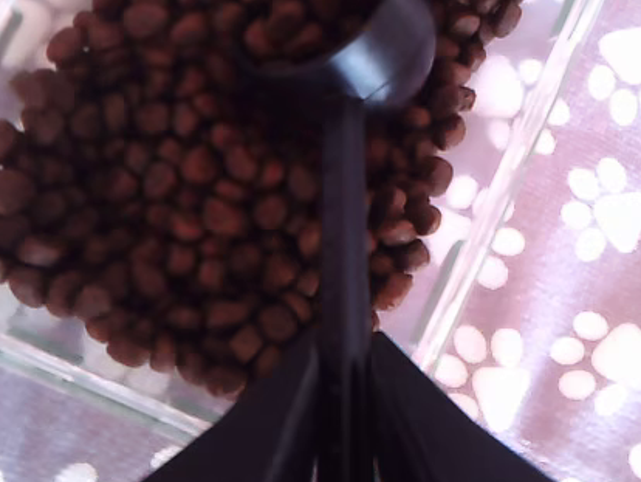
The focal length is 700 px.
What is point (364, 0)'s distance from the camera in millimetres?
167

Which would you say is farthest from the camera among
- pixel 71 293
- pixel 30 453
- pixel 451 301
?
pixel 451 301

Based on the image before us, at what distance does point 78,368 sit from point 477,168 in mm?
133

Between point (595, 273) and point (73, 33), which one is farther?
point (595, 273)

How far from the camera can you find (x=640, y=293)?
0.755 feet

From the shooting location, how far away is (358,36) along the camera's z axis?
0.468 ft

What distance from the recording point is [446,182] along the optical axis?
6.97 inches

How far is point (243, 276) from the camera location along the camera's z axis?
16.6 cm

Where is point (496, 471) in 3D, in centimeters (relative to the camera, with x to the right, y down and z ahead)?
(2.1, 2.7, 8.4)

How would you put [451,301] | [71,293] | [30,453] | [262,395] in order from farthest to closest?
[451,301], [30,453], [71,293], [262,395]

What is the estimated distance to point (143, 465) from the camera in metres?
0.203

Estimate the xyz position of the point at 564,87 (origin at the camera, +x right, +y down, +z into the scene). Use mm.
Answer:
(80, -50, 227)

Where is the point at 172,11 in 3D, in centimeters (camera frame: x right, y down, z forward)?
(-3.5, -5.5, 16.6)

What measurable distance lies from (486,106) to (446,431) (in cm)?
15.0

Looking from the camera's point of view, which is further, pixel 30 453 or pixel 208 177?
pixel 30 453

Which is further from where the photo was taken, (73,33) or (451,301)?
(451,301)

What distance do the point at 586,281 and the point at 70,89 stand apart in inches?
6.49

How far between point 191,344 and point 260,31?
7.5 centimetres

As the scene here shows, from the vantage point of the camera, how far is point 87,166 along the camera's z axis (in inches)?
6.61

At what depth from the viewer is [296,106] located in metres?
0.160

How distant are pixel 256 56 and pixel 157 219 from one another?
4.5cm

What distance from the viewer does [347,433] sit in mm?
108

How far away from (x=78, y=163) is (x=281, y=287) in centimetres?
5.7
